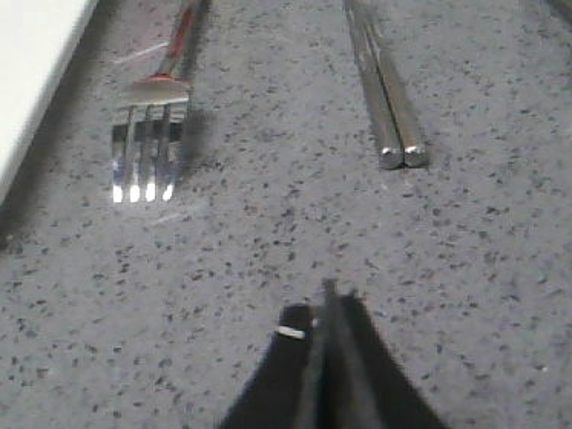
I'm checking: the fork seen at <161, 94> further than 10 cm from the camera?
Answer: Yes
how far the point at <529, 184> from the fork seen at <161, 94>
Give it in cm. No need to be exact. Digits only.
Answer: 12
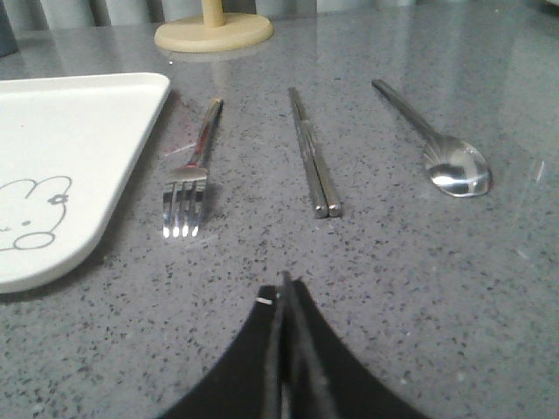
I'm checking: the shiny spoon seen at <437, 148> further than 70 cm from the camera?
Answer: No
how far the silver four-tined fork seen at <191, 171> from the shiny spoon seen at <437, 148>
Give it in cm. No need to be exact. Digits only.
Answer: 16
